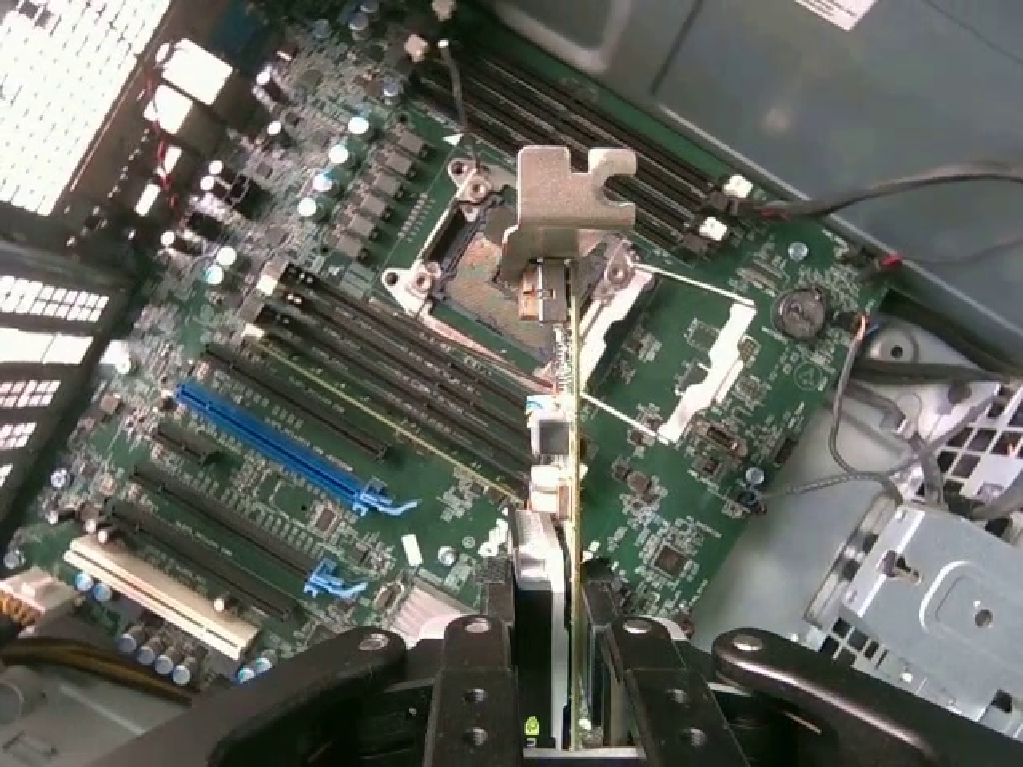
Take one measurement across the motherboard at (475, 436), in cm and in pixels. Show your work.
Actual span ≈ 28.1 cm
Opposite edges: (165, 249), (708, 577)
Apparent span = √((708 - 165)² + (577 - 249)²) = 634 px
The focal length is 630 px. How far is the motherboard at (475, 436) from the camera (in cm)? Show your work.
Distance = focal length × actual span / apparent span = 630 × 28.1 / 634 = 27.9 cm
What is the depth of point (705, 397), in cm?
22.6
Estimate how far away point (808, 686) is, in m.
0.090
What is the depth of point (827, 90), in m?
0.202
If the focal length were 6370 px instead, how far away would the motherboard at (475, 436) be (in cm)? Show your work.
Distance = focal length × actual span / apparent span = 6370 × 28.1 / 634 = 282.3 cm
